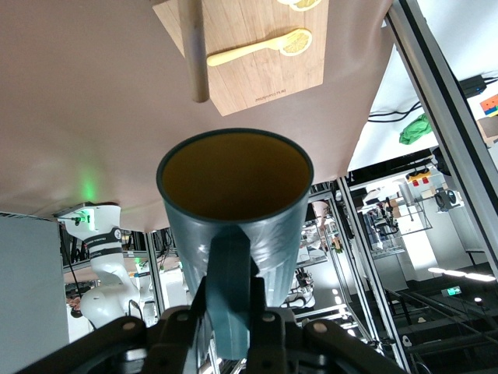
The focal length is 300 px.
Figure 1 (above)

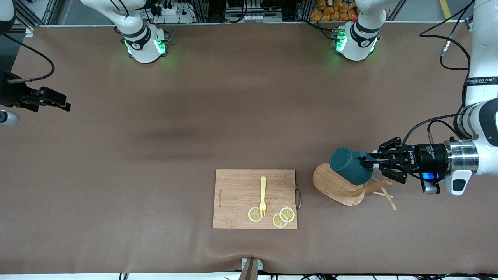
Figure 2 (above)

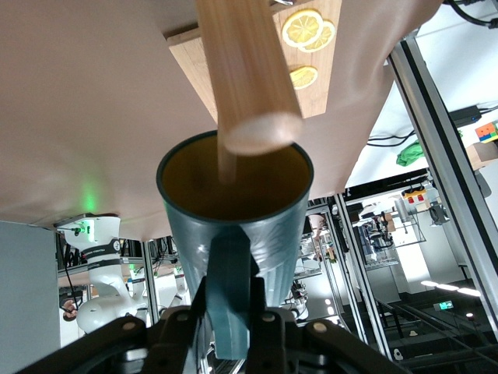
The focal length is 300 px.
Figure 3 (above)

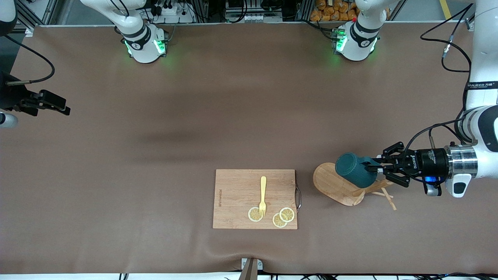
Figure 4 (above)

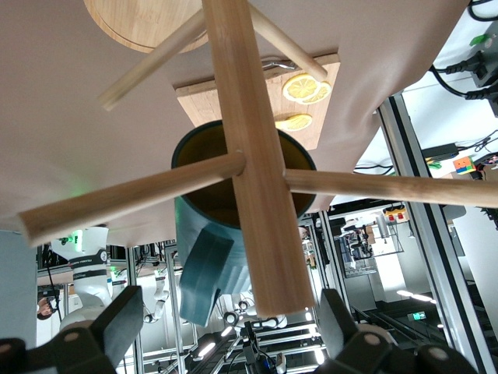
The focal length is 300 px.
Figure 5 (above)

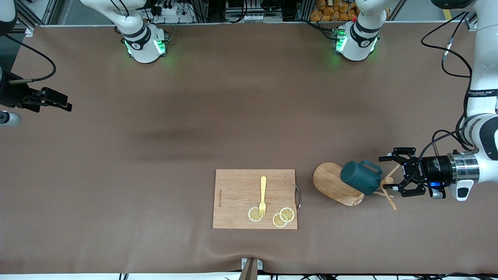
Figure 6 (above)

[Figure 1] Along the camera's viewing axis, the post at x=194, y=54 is 138 millimeters out.
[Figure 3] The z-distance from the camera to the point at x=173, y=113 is 584 millimeters.
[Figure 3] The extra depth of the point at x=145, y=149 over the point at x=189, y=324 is 585 millimeters.
